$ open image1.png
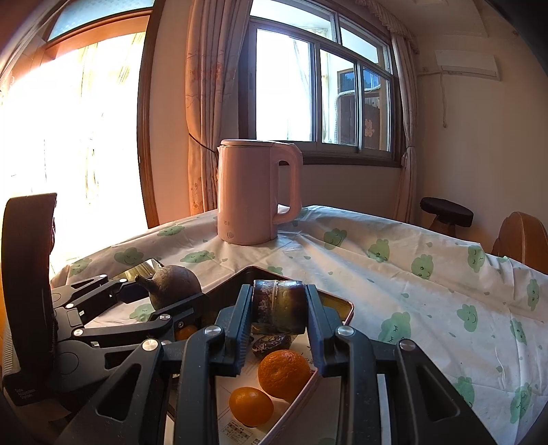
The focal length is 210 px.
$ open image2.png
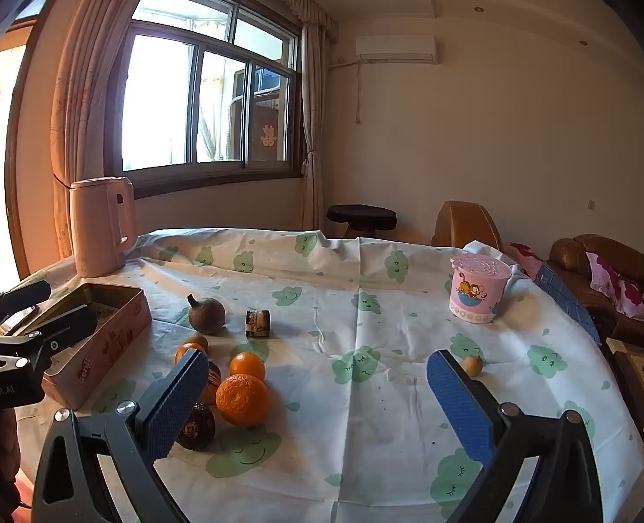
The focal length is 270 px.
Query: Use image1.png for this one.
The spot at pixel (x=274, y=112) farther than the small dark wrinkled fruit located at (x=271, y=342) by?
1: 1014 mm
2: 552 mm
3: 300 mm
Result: 1
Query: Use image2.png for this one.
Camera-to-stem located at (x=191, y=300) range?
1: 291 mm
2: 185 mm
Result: 1
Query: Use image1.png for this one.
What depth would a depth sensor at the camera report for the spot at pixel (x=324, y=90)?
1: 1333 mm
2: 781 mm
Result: 1
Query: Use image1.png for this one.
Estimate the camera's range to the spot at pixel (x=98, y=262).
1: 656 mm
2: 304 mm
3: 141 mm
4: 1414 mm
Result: 2
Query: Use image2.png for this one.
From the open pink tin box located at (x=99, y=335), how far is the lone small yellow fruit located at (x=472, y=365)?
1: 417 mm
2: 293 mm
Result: 1
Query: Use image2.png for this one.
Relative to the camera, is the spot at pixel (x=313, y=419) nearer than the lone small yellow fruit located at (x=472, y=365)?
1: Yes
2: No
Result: 1
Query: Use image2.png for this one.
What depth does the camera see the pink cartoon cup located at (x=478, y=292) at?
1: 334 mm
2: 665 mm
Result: 1
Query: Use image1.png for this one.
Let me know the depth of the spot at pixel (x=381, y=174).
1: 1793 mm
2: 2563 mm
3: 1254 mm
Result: 1
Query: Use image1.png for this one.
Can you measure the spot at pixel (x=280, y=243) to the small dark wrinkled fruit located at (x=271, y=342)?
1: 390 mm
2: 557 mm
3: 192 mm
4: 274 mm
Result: 4
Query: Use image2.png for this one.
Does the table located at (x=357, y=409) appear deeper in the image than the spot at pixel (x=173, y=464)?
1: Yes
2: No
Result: 1
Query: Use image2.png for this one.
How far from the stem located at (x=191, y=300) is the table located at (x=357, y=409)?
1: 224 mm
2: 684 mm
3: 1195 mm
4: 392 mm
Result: 1
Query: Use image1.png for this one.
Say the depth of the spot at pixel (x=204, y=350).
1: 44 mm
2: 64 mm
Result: 2
